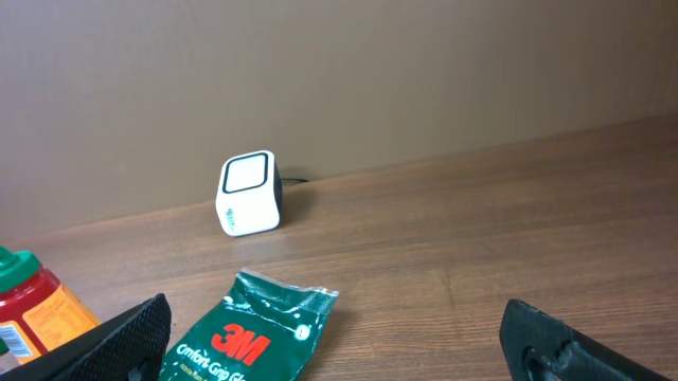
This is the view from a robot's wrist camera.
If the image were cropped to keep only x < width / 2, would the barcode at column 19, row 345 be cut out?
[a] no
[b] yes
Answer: a
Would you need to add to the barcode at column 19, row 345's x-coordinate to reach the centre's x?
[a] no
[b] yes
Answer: b
